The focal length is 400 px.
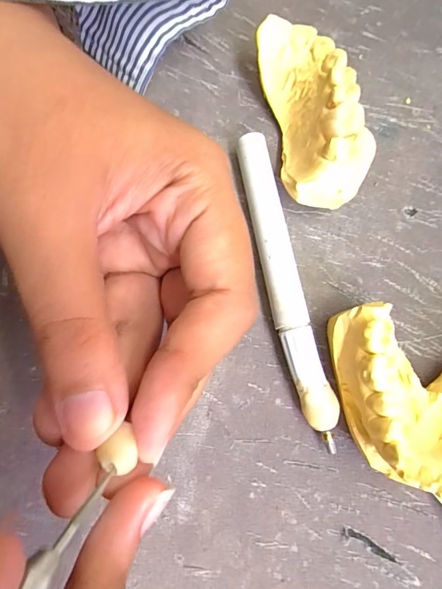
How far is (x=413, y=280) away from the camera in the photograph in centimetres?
14.8

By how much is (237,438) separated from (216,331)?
0.200 feet

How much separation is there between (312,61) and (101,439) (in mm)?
142

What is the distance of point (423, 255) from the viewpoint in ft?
0.492

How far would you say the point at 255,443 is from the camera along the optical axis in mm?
137

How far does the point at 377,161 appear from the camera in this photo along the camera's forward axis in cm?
15.6

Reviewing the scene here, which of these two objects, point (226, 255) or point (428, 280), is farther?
point (428, 280)

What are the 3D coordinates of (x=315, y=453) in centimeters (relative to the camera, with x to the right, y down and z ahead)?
(3.3, 5.5, 13.7)

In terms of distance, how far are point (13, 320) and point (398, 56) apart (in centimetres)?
18.5

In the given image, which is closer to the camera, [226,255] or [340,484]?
[226,255]

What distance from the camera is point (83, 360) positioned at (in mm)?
86

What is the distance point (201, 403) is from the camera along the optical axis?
0.139 m

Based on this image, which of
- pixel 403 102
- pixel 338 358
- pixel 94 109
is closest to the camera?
pixel 94 109

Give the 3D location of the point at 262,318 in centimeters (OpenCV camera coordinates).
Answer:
(1.5, 0.9, 14.4)

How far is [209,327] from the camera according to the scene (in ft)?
0.303

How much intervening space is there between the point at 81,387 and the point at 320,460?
9.0 cm

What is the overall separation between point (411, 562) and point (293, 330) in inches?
3.38

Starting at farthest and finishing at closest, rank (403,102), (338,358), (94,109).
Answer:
(403,102)
(338,358)
(94,109)

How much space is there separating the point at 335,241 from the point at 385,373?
0.055 metres

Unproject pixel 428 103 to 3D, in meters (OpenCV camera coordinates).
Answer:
(0.084, -0.078, 0.161)

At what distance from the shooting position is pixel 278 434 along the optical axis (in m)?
0.138

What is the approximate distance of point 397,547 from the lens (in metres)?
0.132

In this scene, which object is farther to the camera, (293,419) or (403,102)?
(403,102)
